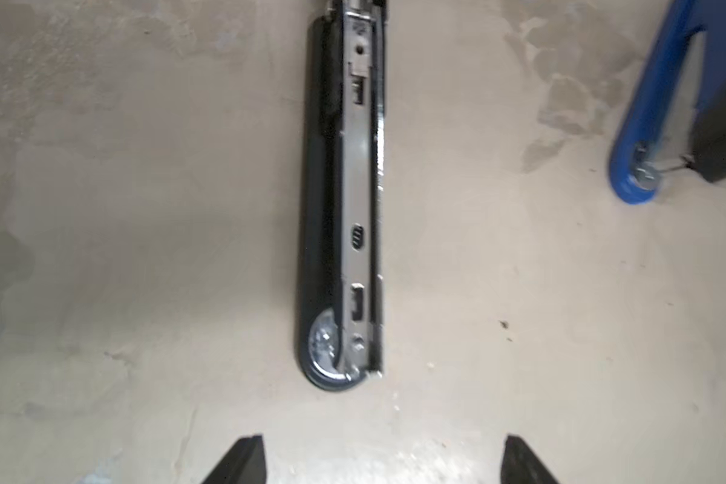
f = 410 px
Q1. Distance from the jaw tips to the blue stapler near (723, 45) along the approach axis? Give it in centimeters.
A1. 17 cm

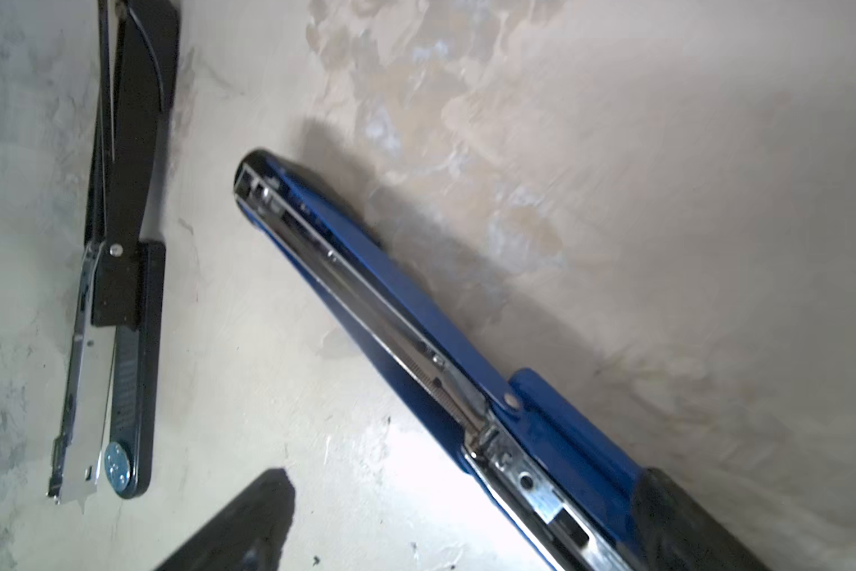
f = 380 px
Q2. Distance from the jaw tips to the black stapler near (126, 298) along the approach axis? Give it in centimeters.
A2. 14 cm

